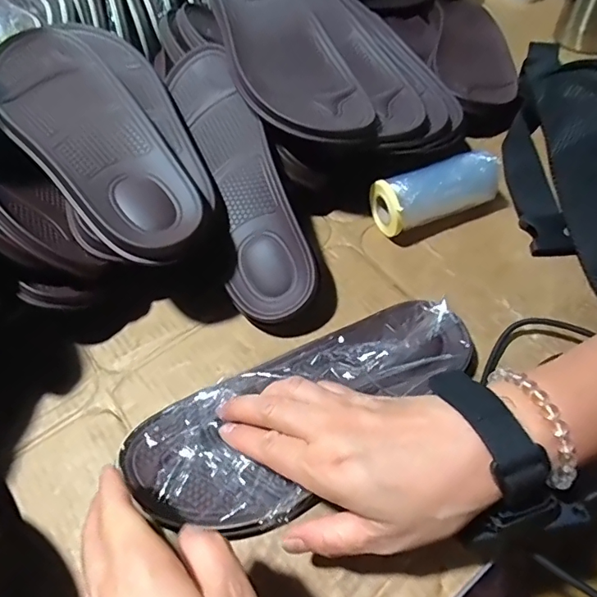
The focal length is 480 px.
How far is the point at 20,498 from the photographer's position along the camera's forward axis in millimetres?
328

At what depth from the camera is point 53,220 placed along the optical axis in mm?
364

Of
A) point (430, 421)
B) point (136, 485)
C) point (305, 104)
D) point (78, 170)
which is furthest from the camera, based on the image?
point (305, 104)

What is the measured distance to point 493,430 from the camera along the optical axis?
0.235 meters

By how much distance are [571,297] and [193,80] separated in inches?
14.90

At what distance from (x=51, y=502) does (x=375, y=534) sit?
22.4 cm

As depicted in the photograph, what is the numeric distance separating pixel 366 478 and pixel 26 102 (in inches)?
14.43

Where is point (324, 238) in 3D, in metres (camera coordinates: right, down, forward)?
(0.024, -0.055, 0.437)

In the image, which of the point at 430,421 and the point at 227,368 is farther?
the point at 227,368

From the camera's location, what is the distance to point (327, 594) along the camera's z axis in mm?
288

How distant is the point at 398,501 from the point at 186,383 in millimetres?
192

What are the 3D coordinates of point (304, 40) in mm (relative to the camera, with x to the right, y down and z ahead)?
(5, -229, 423)

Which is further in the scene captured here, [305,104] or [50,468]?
[305,104]

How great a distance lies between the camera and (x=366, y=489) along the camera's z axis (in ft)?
0.773

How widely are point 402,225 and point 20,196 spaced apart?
0.301 metres

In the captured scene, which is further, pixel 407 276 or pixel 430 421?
pixel 407 276

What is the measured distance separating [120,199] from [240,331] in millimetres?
134

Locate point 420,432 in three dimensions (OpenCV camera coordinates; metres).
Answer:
(0.063, 0.069, 0.247)

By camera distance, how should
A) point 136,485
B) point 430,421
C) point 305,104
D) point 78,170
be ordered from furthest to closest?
1. point 305,104
2. point 78,170
3. point 136,485
4. point 430,421

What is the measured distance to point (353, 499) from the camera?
0.238m

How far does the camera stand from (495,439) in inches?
9.16

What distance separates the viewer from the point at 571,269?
408mm

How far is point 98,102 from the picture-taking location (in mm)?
377
